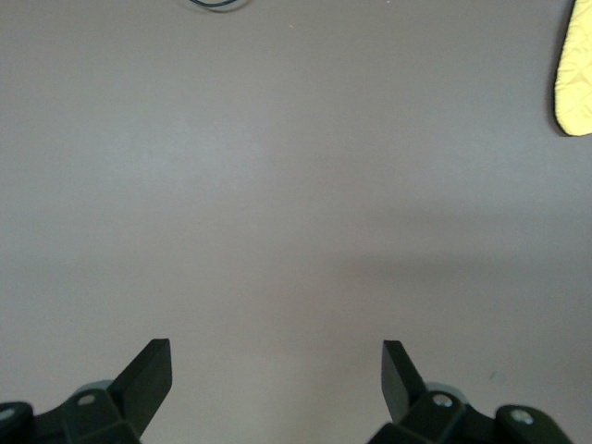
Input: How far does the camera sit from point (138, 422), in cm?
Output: 12.6cm
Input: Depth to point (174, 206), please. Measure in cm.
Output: 60.9cm
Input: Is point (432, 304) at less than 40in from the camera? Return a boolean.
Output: True
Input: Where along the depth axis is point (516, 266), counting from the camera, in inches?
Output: 23.7in
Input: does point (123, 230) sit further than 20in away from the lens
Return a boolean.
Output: True
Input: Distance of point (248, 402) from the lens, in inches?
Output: 25.5in
